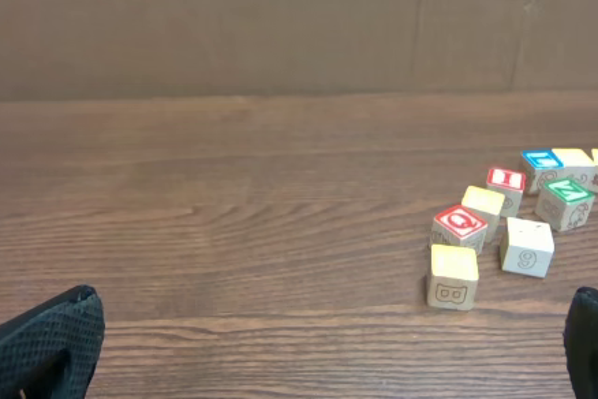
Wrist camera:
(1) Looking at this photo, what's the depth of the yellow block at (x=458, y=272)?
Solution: About 29.0 centimeters
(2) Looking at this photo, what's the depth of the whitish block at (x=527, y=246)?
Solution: About 31.3 centimeters
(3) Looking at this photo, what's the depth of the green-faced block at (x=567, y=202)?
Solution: About 35.5 centimeters
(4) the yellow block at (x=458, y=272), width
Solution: About 3.1 centimeters
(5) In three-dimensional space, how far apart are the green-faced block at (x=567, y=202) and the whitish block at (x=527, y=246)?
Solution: About 7.1 centimeters
